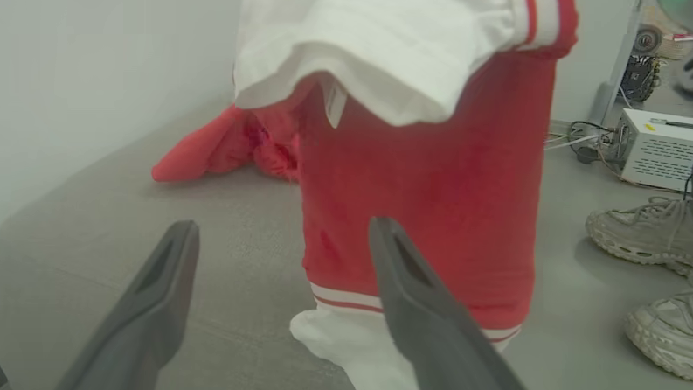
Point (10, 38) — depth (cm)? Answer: 52.0
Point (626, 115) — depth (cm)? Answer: 132.7
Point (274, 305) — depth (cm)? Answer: 35.5
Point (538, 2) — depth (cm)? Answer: 14.5
